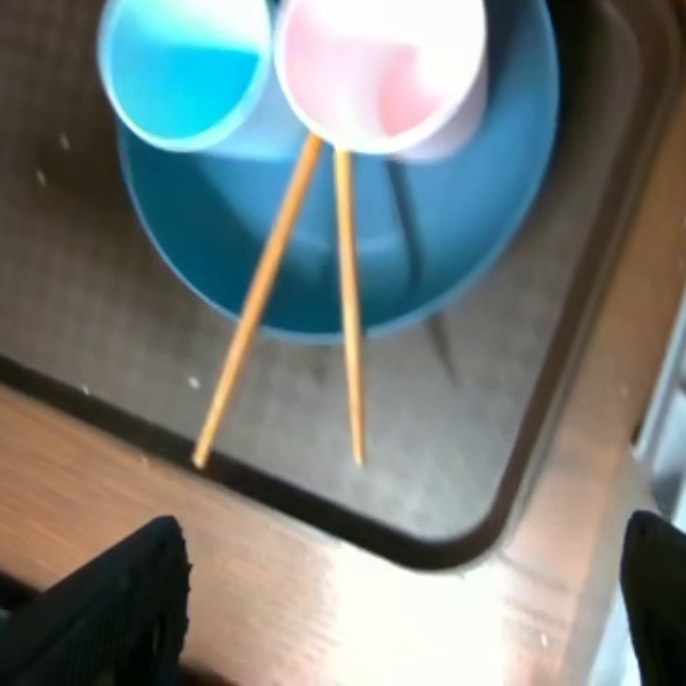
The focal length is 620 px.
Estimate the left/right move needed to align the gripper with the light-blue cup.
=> Left 3.5 in.
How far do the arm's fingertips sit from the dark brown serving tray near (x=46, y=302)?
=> About 13.9 in.
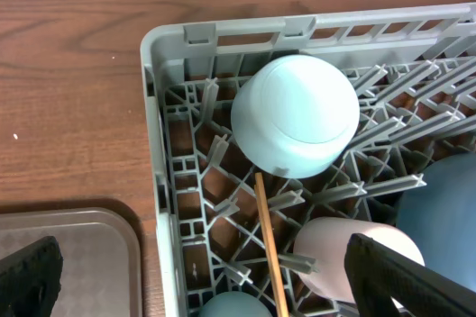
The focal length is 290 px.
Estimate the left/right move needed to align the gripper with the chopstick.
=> Right 2.5 in.
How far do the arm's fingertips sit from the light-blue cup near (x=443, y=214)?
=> About 9.5 in.
